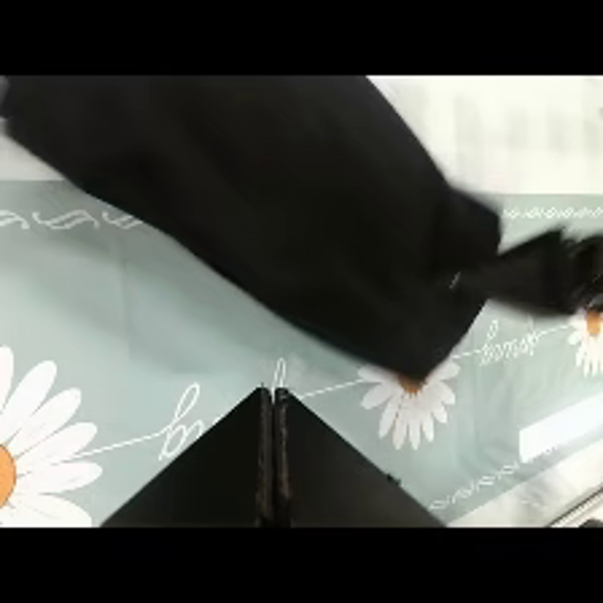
What depth would a depth sensor at the camera report for pixel (300, 203)?
A: 286 mm
B: 563 mm
C: 401 mm
Answer: C: 401 mm
Could you estimate how far pixel (456, 378) is from the camera?
A: 283 mm
B: 515 mm
Answer: B: 515 mm
Find how much deeper pixel (582, 179) is than pixel (33, 100) in this image.
A: 783 mm
B: 168 mm
C: 363 mm
D: 1691 mm
Answer: C: 363 mm
distance from camera to pixel (47, 240)?
A: 184 mm
B: 302 mm
C: 111 mm
Answer: B: 302 mm
Range to pixel (448, 176)?
A: 922 mm
B: 510 mm
C: 3013 mm
D: 1667 mm
Answer: B: 510 mm
